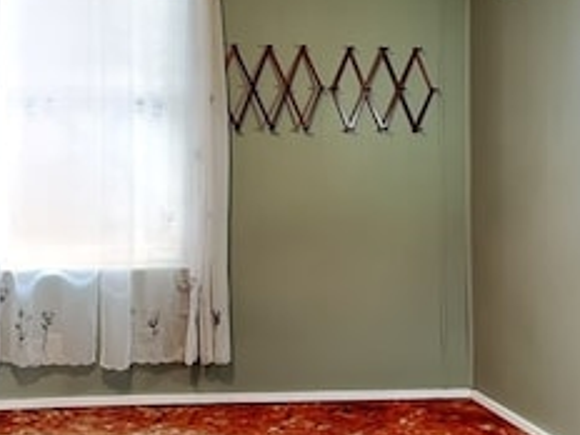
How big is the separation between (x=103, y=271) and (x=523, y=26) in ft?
6.96

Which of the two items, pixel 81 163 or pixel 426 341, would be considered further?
pixel 426 341

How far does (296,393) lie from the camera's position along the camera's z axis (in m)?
3.92

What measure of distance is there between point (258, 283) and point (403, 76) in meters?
1.23

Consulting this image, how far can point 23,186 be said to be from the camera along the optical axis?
3415 millimetres

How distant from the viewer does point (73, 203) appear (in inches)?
137

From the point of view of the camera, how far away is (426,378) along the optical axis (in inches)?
162

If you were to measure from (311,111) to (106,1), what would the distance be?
111 cm

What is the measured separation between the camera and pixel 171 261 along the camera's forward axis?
3.65 metres

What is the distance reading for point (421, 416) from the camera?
12.5 feet

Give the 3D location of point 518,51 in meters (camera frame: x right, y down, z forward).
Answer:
(0.96, -0.73, 3.63)

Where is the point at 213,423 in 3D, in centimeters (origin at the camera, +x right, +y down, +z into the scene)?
(-35, 91, 353)

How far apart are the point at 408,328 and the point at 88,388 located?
1.58m

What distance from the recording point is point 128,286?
3.55 m

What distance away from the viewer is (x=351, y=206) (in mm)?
3932

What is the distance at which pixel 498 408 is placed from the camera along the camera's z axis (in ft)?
12.9

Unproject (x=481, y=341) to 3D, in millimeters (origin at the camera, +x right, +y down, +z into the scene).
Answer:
(874, 583, 4052)

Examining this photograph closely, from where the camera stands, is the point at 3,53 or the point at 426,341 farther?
the point at 426,341

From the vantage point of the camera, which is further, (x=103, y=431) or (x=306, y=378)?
(x=306, y=378)

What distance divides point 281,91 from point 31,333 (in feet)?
5.40

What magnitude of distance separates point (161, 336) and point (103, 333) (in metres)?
0.28
